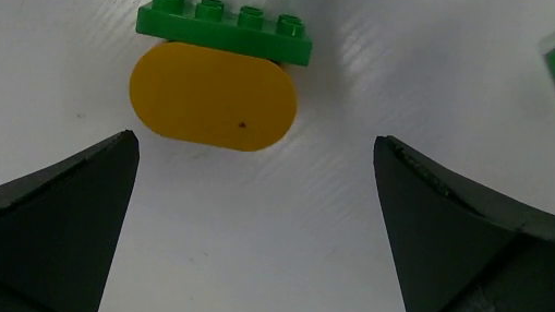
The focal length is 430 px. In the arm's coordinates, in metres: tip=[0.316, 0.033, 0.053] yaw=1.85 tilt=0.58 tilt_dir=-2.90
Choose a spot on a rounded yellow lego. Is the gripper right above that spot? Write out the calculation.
Rounded yellow lego: pixel (200, 95)
Spot straight below the gripper: (256, 129)
Error right in the picture ≈ -0.020 m
Error up in the picture ≈ 0.014 m
Picture right, in the arm's axes = (cos(yaw), sin(yaw)) = (cos(1.85), sin(1.85)) = (-0.276, 0.961)
Picture up, in the arm's axes = (-sin(yaw), cos(yaw)) = (-0.961, -0.276)
Move = error right * picture right + error up * picture up = -0.020 * (-0.276, 0.961) + 0.014 * (-0.961, -0.276) = (-0.008, -0.023) m
Goal = tip + move = (0.316, 0.033) + (-0.008, -0.023) = (0.308, 0.010) m
Distance to move = sqrt((-0.008)^2 + (-0.023)^2) = 0.024 m
Lined up (within 0.02 m)? 0.024 >= 0.02, so no
